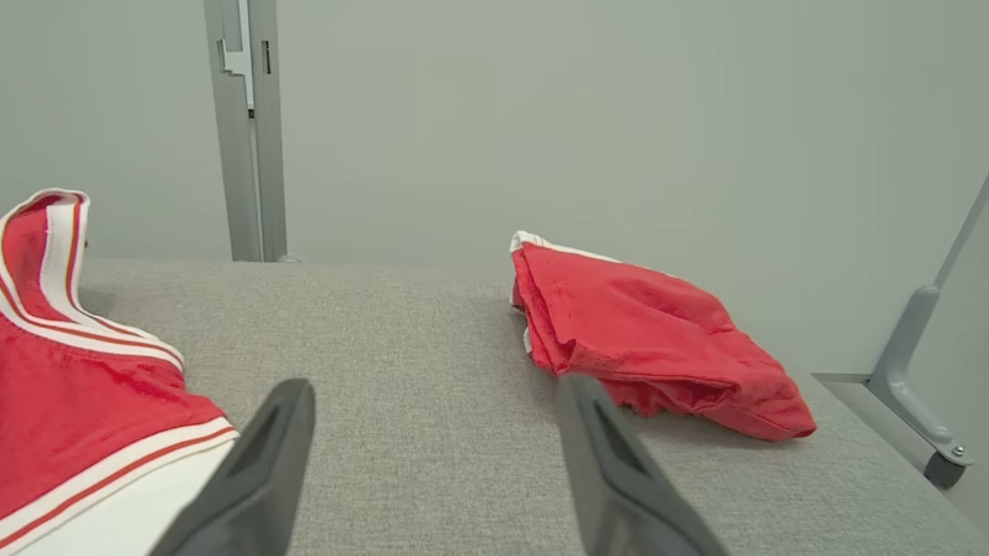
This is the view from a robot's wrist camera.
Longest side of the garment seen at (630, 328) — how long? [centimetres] 15.2
